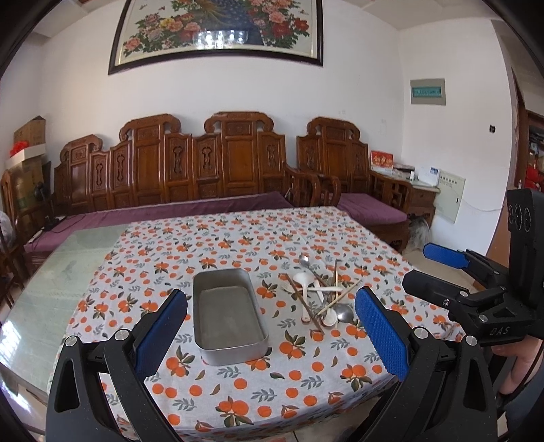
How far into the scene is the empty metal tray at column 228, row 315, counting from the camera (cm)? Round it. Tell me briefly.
40 cm, roughly.
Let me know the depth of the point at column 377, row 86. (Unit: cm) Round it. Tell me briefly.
150 cm, roughly.
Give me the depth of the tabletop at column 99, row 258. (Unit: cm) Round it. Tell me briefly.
Depth: 54 cm.
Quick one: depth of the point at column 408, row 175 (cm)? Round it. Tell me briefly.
It's roughly 167 cm from the lens.
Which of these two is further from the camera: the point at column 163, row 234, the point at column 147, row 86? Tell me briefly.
The point at column 147, row 86.
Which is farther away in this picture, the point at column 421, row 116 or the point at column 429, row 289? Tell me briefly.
That's the point at column 421, row 116.
